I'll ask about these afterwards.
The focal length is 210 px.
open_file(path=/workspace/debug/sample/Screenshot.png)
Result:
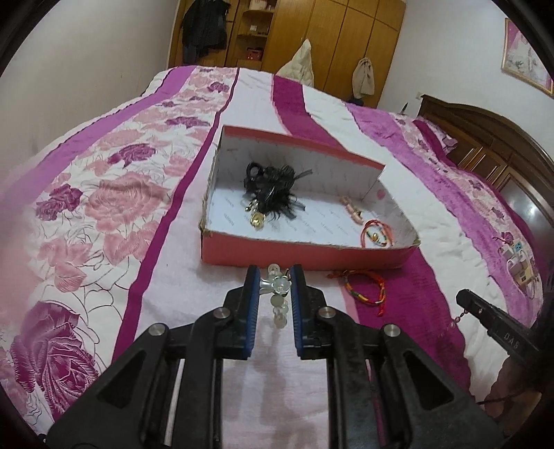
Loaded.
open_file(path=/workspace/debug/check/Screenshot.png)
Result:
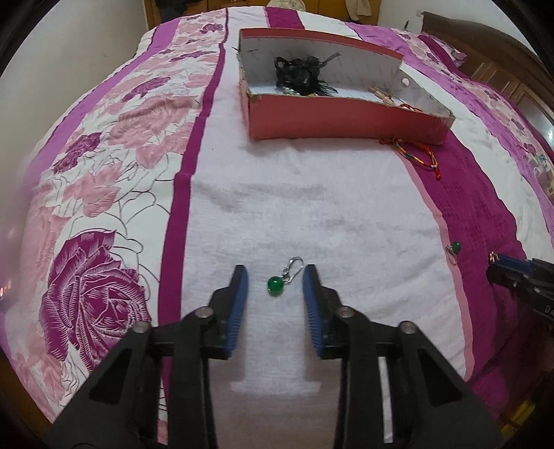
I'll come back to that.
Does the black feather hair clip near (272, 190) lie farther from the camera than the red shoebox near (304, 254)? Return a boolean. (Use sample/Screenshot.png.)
true
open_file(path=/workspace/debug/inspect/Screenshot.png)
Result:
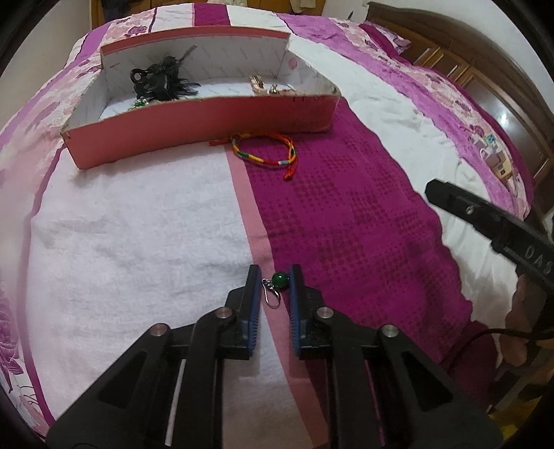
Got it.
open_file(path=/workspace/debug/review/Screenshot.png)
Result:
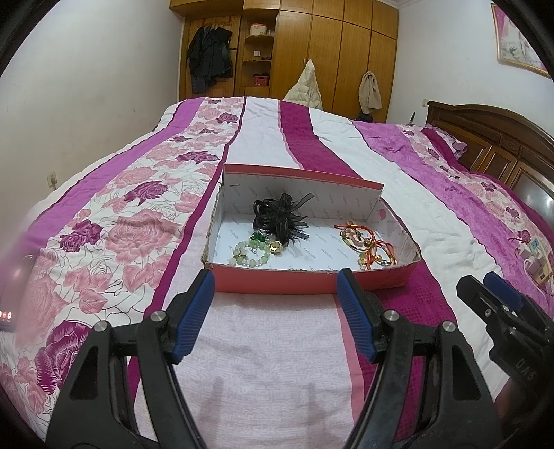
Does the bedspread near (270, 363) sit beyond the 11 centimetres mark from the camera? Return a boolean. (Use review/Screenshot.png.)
true
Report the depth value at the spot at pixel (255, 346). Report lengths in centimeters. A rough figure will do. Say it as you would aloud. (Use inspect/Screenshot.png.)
ten centimetres
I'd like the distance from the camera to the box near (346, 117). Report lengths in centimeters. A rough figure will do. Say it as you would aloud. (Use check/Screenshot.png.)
seventeen centimetres
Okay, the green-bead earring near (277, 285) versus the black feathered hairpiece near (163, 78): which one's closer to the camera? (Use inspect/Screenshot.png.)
the green-bead earring
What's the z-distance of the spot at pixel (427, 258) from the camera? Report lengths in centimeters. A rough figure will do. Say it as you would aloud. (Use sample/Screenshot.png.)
twenty-nine centimetres
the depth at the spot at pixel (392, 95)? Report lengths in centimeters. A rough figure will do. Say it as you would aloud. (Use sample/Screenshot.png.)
two hundred centimetres
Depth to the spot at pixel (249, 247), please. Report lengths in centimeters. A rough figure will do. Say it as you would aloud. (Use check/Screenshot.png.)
thirteen centimetres
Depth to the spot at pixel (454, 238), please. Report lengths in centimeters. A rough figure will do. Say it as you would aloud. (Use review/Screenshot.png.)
thirty-five centimetres
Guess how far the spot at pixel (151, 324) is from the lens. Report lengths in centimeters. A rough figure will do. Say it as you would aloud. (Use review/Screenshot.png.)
six centimetres
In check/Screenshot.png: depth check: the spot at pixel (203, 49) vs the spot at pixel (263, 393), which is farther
the spot at pixel (203, 49)
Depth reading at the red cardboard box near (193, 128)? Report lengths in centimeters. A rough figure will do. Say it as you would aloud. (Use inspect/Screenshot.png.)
sixteen centimetres
